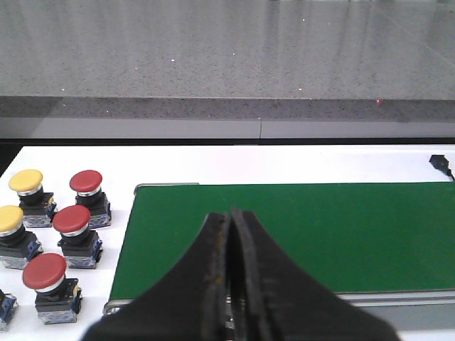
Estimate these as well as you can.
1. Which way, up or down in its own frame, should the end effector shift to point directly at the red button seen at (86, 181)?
In the gripper's frame, the vertical direction toward the red button seen at (86, 181) is down.
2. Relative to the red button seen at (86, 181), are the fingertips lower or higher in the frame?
In the frame, the fingertips appear lower than the red button seen at (86, 181).
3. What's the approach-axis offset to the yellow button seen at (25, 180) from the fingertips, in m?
0.298 m in the pointing direction.
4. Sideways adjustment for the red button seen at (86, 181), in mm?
Just about 169 mm to the left.
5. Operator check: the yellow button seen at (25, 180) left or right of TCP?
Left, no doubt.
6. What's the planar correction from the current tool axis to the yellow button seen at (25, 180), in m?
Shift 0.241 m to the left and 0.107 m down.
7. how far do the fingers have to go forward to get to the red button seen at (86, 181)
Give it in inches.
I'd say 11.7 in.
